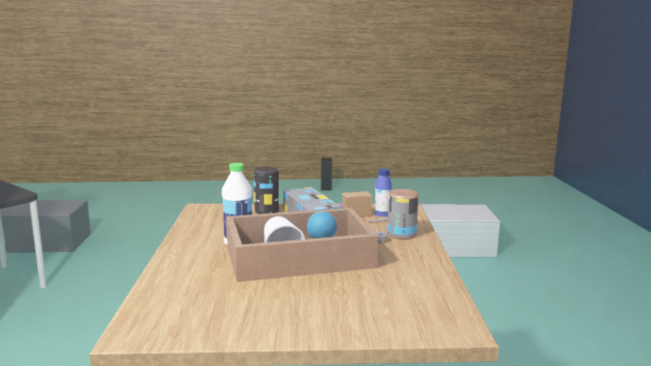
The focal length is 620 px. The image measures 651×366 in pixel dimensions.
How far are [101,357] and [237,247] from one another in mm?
337

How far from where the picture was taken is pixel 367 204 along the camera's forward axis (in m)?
1.68

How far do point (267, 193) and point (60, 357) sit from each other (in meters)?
1.33

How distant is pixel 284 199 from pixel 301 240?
0.45 m

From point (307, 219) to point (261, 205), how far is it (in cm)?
23.9

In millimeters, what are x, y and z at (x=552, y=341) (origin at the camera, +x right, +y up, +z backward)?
(951, -665, -2556)

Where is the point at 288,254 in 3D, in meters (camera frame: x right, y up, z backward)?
(-0.075, -0.147, -1.290)

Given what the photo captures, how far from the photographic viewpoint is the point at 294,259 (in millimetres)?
1296

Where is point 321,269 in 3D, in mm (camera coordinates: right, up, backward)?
(-8, -184, -1318)

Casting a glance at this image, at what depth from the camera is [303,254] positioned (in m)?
1.30

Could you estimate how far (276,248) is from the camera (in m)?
1.28

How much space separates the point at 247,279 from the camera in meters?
1.28

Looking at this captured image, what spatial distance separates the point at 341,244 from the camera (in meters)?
1.31

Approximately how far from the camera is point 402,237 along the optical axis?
1515mm

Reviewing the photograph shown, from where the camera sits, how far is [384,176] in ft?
5.47

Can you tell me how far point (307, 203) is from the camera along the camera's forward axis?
1.62 metres
